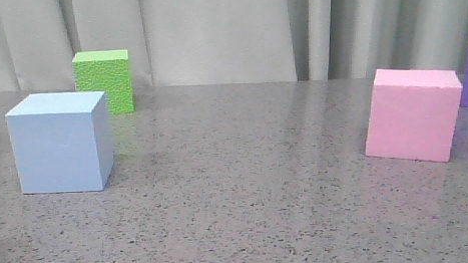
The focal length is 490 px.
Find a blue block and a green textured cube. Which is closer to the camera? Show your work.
Blue block: pixel (58, 130), depth ≈ 35.0 cm
Green textured cube: pixel (101, 69), depth ≈ 53.8 cm
Depths: 35.0 < 53.8
Closer to the camera: blue block
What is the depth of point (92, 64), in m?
0.534
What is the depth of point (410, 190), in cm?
34.9
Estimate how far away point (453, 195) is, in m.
0.340
